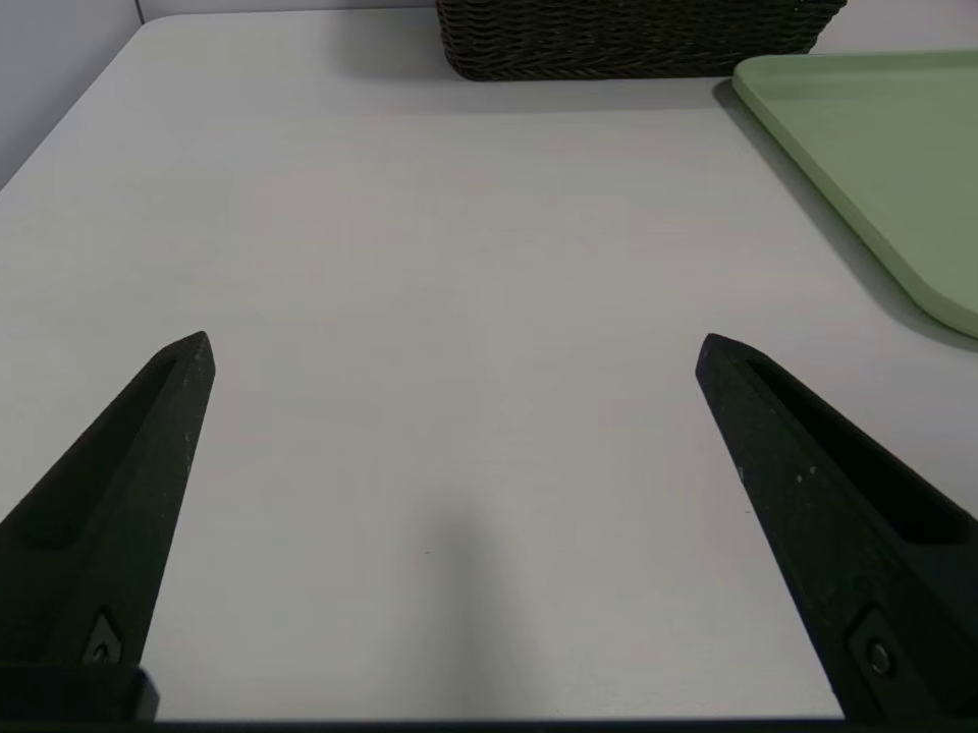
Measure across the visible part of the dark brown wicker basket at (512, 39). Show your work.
True size ~ 23.8 cm
Edges: (443, 40), (815, 40)
Size in pixels = 815 - 443 = 372 px
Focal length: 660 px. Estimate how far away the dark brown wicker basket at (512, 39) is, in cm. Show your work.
Depth = focal length * true size / size in pixels = 660 * 23.8 / 372 = 42.2 cm
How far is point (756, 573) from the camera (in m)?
0.185
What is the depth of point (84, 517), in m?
0.077
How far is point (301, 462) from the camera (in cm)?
21.9
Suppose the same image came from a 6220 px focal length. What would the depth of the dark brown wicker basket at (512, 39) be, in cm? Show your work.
Depth = focal length * true size / size in pixels = 6220 * 23.8 / 372 = 397.9 cm
